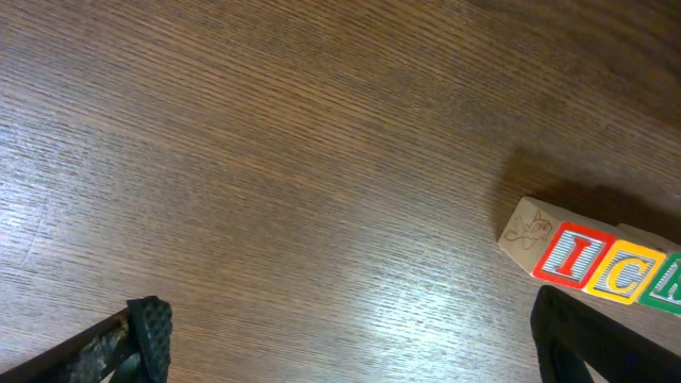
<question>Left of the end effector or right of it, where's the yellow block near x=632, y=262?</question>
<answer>Right.</answer>
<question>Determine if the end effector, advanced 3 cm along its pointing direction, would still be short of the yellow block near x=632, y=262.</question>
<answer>Yes.</answer>
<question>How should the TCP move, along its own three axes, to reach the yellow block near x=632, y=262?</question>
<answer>13.6 cm to the right / 2.7 cm down / 5.8 cm forward.</answer>
